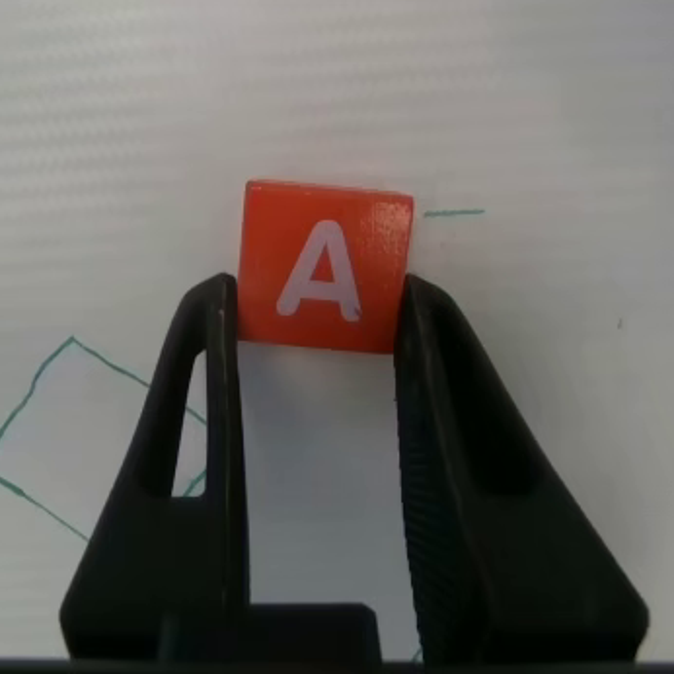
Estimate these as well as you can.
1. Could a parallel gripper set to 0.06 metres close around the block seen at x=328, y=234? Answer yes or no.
Yes
